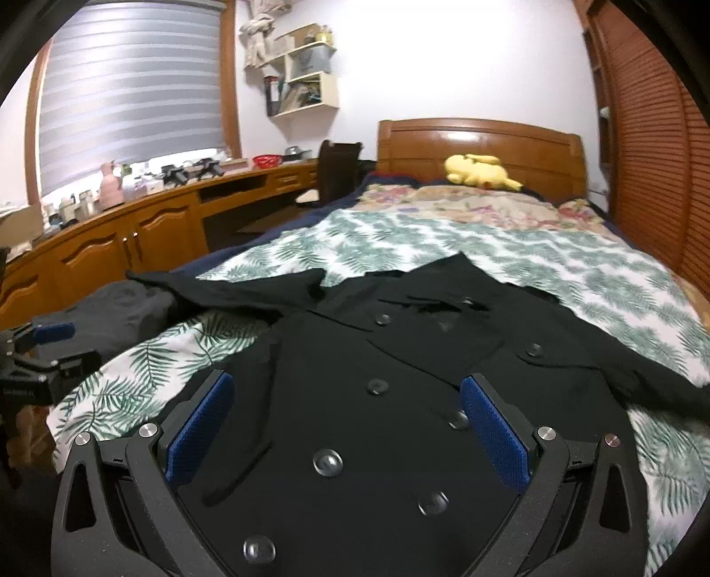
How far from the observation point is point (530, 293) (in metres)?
0.378

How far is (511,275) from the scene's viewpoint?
0.491 metres

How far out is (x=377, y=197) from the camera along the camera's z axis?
4.664 ft

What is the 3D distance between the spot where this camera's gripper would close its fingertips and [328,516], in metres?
0.125

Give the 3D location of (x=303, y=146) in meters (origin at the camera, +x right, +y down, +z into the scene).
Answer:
(-0.382, -1.275, 2.085)

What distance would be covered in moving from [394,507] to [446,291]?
0.342 m

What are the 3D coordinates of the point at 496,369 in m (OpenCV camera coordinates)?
(0.175, 0.089, 0.279)

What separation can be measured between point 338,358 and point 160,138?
1.762 metres

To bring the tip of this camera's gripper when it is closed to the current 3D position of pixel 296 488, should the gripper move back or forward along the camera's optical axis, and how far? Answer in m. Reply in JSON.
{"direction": "forward", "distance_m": 0.042}

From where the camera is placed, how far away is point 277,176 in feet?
5.189

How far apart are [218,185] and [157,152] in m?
0.548

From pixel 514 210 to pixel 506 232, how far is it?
41.4 centimetres

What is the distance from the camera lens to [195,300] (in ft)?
1.273

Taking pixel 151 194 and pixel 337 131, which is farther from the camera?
pixel 337 131

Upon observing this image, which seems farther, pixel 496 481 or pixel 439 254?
pixel 439 254

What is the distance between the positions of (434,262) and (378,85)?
182.6cm

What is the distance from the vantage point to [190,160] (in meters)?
1.398

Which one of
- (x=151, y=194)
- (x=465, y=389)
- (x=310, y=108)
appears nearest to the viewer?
(x=465, y=389)

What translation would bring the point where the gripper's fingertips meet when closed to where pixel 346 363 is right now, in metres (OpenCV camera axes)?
(-0.003, 0.041, 0.174)

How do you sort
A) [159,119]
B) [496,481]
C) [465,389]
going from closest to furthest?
[465,389]
[496,481]
[159,119]

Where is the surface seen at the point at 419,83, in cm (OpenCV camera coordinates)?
(50.4, -149.2, 146.1)

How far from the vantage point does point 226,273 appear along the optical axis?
62.6 cm

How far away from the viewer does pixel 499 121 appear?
4.335 feet

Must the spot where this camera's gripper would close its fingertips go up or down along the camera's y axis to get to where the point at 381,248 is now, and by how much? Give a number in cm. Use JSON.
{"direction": "up", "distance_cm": 15.4}

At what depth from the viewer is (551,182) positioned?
1.251m

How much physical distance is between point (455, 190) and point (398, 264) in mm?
1025

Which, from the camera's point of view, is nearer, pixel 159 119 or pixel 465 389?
pixel 465 389
